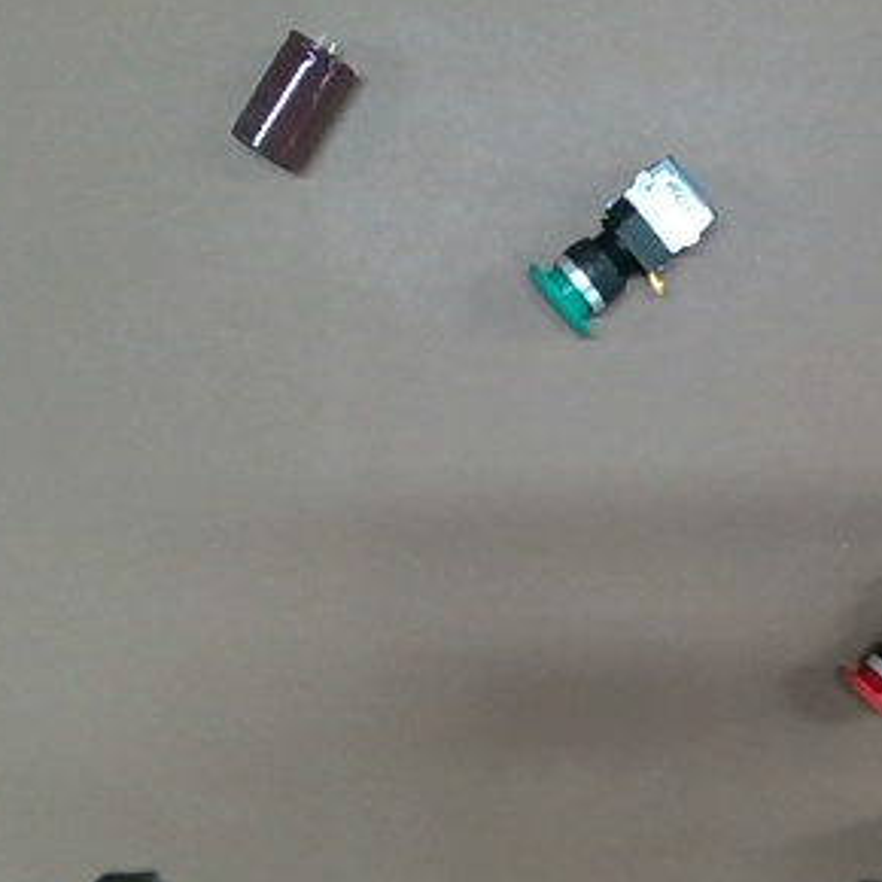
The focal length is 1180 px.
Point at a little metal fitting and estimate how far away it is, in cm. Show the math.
Location: (655, 223)
Endpoints: (560, 312), (698, 192)
Size in pixels = √((698 − 560)² + (312 − 192)²) = 183 px
Physical size ≈ 7.6 cm
Distance = focal length × physical size / size in pixels = 1180 × 7.6 / 183 = 49.0 cm
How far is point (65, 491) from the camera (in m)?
0.535
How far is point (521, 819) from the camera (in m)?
0.559
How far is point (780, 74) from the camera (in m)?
0.507
